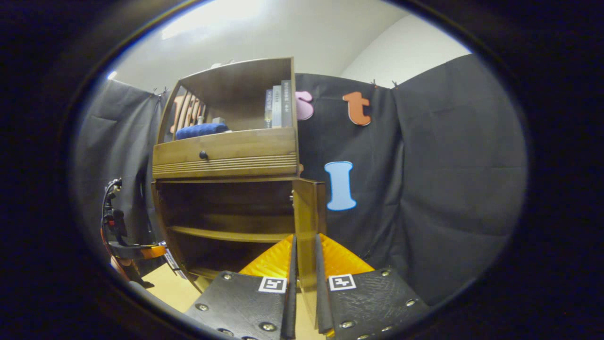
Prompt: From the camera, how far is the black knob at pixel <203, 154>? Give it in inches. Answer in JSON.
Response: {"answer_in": 13.8}

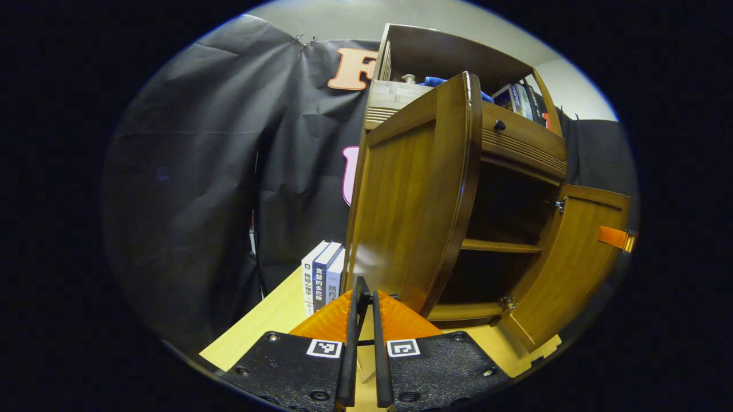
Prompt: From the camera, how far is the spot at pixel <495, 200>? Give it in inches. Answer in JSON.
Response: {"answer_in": 22.4}

